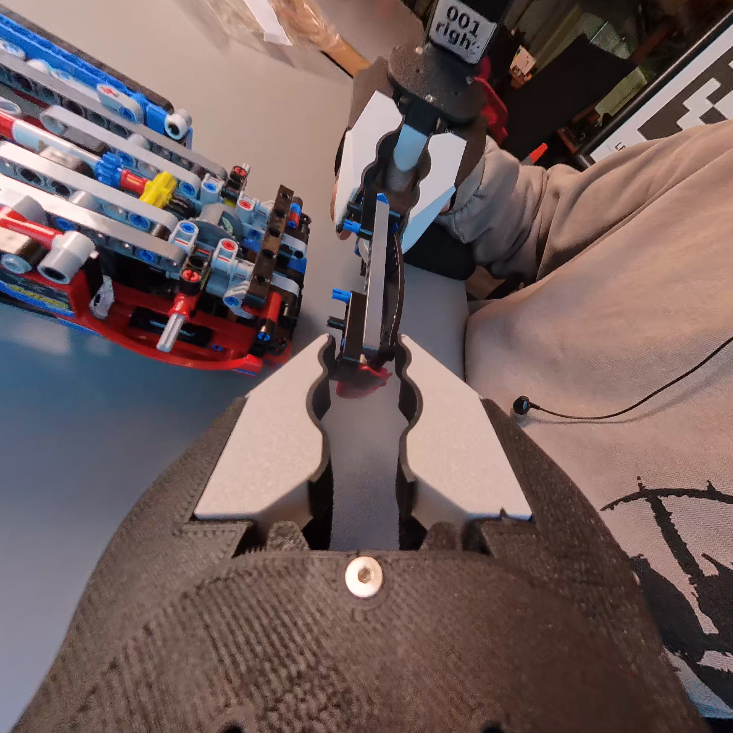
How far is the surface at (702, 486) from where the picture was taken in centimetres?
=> Roughly 16.6 centimeters from the viewpoint.
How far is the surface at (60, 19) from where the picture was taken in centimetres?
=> Roughly 23.5 centimeters from the viewpoint.
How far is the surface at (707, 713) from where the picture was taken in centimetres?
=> Roughly 15.5 centimeters from the viewpoint.
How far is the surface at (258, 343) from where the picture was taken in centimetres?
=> Roughly 13.5 centimeters from the viewpoint.
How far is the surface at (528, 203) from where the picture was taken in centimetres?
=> Roughly 37.1 centimeters from the viewpoint.
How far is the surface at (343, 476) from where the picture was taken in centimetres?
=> Roughly 18.7 centimeters from the viewpoint.
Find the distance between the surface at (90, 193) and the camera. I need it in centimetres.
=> 11.2 centimeters or so.
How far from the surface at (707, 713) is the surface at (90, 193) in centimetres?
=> Roughly 36.5 centimeters.
